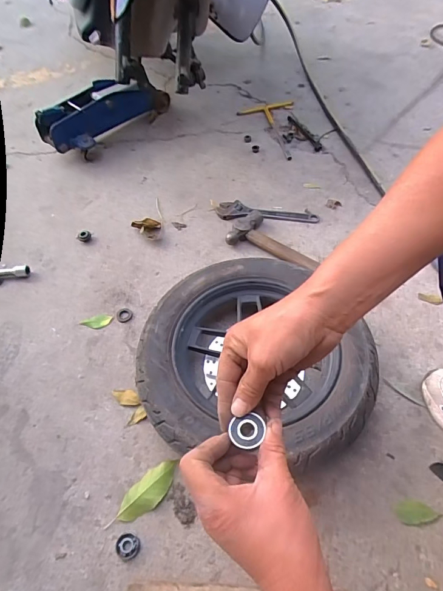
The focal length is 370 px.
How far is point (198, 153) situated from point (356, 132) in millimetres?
442

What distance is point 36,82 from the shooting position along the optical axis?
1.23 metres

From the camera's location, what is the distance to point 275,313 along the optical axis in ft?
0.98

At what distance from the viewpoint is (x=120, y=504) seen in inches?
21.35

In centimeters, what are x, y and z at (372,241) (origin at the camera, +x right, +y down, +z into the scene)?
(11.8, -4.3, 28.8)

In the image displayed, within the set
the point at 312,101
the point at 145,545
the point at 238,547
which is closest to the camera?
the point at 238,547

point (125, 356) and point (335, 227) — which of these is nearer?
point (125, 356)

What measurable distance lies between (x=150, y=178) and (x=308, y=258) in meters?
0.47

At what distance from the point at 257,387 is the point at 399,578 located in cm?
40.3

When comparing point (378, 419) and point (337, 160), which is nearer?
point (378, 419)

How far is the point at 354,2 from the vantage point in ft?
4.98

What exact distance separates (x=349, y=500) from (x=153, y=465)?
0.30 meters

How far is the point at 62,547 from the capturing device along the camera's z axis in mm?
514

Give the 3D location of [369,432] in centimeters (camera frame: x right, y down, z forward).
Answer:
(23.7, 21.9, 59.0)

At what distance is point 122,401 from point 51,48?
1.43m

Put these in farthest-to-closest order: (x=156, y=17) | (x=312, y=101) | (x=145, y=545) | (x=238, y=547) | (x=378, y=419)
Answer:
(x=312, y=101) > (x=156, y=17) > (x=378, y=419) > (x=145, y=545) > (x=238, y=547)

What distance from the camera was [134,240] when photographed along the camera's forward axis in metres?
0.84

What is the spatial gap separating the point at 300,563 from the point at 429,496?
40.0cm

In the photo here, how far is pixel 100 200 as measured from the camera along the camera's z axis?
93.9cm

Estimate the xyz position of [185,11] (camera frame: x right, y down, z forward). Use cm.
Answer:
(-7.5, -60.0, 77.8)

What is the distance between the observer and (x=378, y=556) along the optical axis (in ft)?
1.64

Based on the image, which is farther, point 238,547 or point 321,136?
point 321,136

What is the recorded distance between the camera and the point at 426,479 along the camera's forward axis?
54.6 cm
